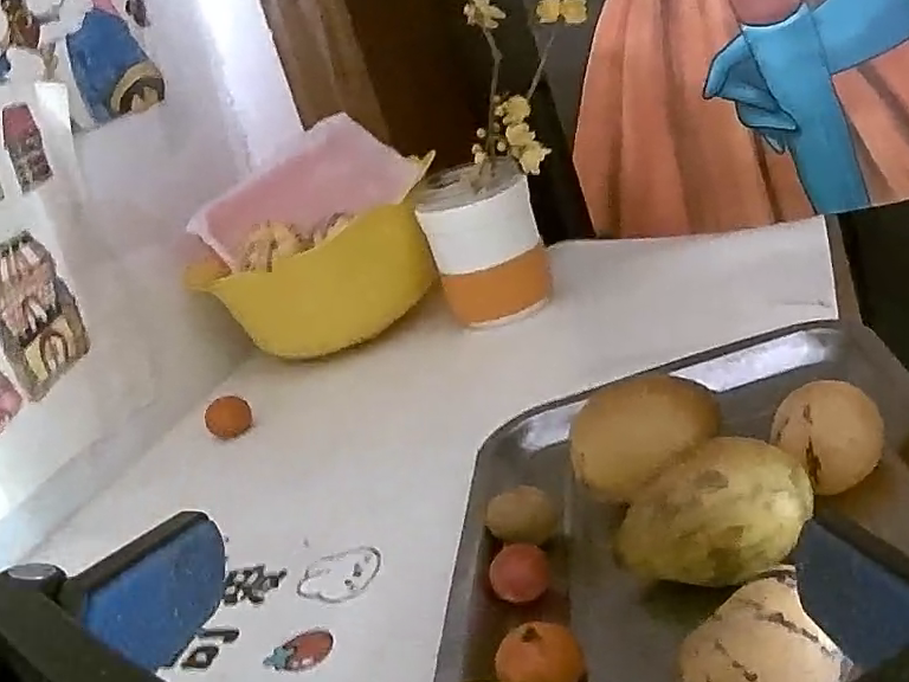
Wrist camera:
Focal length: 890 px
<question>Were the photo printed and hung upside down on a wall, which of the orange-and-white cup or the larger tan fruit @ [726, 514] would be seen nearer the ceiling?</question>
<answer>the larger tan fruit</answer>
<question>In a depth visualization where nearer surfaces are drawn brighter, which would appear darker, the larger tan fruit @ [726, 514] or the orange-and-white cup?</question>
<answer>the orange-and-white cup</answer>
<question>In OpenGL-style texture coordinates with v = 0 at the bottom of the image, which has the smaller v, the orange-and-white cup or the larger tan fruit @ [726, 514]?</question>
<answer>the larger tan fruit</answer>
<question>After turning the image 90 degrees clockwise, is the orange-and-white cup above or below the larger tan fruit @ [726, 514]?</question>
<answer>above</answer>
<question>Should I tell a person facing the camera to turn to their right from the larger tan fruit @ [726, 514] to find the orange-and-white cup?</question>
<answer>yes</answer>
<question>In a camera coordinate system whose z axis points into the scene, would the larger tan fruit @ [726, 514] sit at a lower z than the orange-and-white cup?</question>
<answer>yes</answer>
